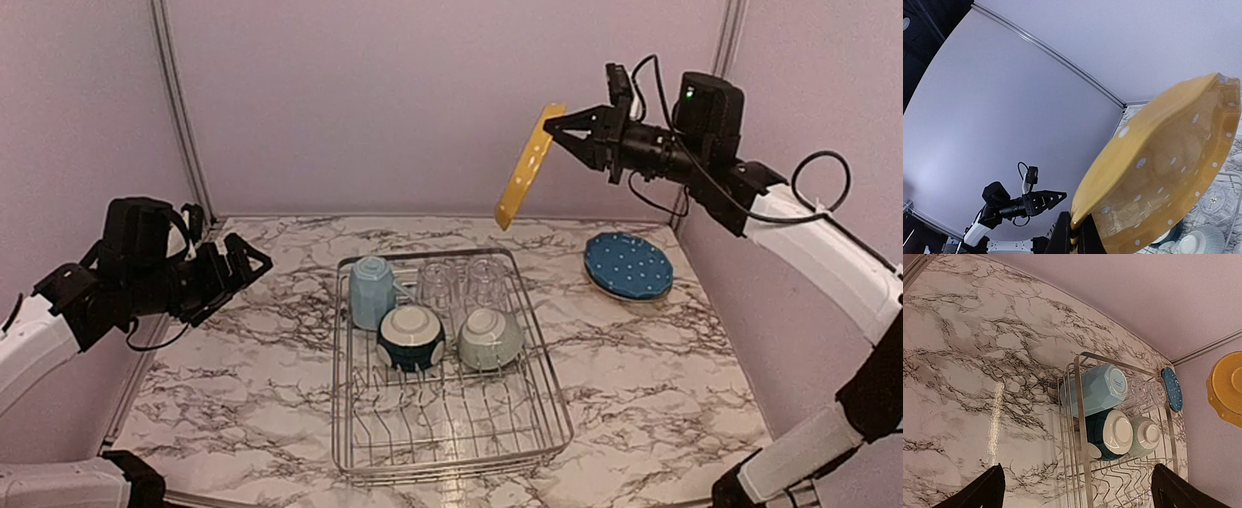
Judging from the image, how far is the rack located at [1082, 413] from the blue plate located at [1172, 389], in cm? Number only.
56.0
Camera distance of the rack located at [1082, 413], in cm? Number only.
26.9
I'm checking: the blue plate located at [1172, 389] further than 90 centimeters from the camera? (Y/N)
N
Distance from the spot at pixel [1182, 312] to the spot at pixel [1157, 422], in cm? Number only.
43.7
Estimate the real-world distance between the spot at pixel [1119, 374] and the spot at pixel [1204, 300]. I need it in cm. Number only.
54.6
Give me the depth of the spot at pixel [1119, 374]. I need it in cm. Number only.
29.5
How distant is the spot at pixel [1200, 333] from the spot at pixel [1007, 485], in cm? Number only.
91.2
